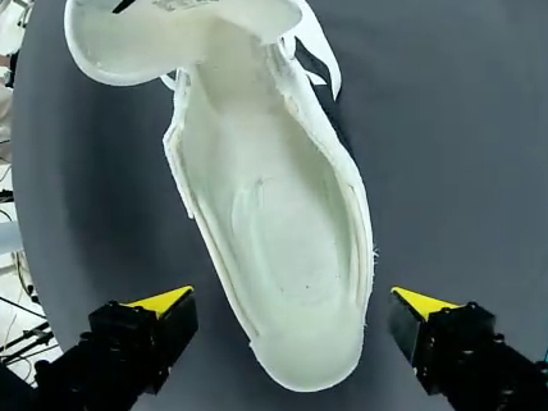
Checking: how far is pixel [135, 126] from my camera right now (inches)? I'd estimate 8 inches.
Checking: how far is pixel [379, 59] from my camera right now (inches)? I'd estimate 7 inches.
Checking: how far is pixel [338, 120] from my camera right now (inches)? I'd estimate 8 inches.
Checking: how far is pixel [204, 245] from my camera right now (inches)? I'd estimate 8 inches.
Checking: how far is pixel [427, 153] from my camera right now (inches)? I'd estimate 7 inches.
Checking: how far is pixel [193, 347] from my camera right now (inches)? I'd estimate 9 inches.
